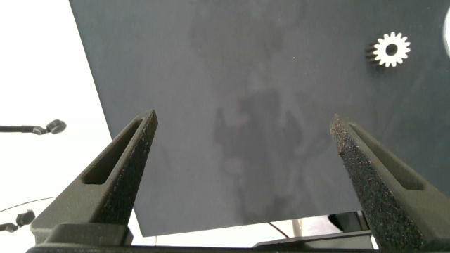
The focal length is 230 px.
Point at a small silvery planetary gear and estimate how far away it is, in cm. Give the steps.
Pixel: (387, 53)
Opposite edges: (378, 39), (402, 63)
Span in pixels = √((402 - 378)² + (63 - 39)²) = 34 px
Actual span ≈ 4.3 cm
Distance from the camera = focal length · actual span / span in pixels = 230 · 4.3 / 34 = 29.1 cm
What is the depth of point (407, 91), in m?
0.316
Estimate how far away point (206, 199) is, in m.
0.390
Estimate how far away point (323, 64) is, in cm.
32.6
